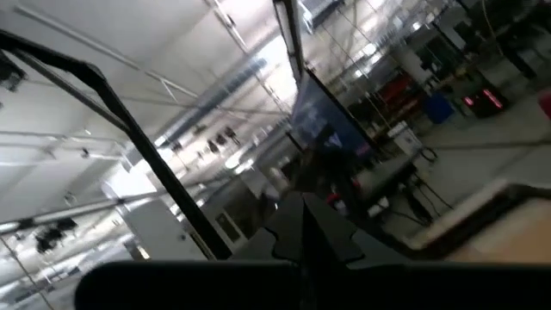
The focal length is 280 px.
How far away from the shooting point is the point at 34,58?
63.0 centimetres

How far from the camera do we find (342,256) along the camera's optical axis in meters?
0.06

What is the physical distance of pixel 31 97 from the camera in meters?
2.41

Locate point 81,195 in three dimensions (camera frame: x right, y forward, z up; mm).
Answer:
(-2943, 4179, -580)

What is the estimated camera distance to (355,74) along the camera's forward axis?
5.41m

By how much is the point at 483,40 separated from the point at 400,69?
4.680ft

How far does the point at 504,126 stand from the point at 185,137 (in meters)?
4.68

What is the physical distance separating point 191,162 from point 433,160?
4.17m

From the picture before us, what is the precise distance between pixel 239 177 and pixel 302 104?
156.40 inches

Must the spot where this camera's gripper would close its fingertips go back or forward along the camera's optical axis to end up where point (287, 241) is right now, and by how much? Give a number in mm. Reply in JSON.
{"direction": "back", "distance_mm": 42}

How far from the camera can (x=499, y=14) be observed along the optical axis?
4824mm

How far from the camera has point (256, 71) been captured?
4305 mm

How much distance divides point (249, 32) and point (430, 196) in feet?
10.11

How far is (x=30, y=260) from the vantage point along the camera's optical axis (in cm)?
386.8

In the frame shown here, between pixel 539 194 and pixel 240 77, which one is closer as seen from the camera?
pixel 539 194

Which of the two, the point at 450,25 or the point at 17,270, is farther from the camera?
the point at 450,25

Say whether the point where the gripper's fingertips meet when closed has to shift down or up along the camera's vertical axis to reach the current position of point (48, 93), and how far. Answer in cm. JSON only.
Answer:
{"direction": "up", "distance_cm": 58.6}

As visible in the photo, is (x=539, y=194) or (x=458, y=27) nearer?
(x=539, y=194)

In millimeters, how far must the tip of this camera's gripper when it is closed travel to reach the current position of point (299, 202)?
15

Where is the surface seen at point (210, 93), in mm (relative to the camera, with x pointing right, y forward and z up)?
(-965, 4094, 926)

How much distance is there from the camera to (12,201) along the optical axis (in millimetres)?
3283

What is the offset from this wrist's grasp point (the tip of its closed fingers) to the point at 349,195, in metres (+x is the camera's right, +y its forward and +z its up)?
(0.193, 0.672, -0.091)

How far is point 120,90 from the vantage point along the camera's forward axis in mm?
2913

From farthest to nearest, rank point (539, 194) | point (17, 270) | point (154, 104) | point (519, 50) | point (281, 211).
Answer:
point (519, 50), point (17, 270), point (154, 104), point (539, 194), point (281, 211)

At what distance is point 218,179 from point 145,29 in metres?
3.17

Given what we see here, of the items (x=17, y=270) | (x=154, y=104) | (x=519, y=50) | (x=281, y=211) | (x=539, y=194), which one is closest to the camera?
(x=281, y=211)

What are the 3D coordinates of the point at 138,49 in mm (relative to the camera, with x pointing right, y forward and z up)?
(-1306, 2623, 1012)
